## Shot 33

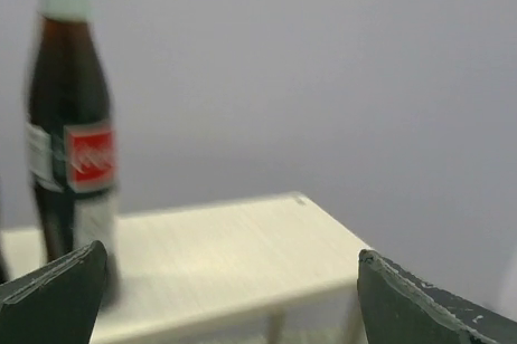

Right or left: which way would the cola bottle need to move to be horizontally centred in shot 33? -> right
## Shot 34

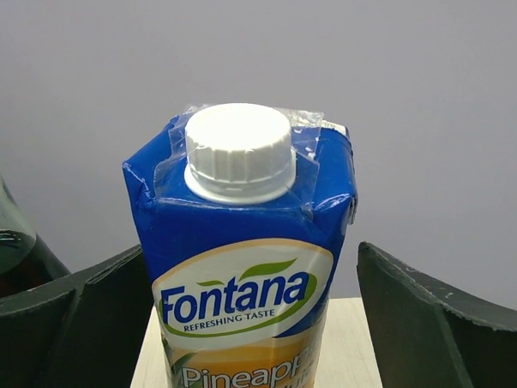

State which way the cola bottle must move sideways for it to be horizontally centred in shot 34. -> right
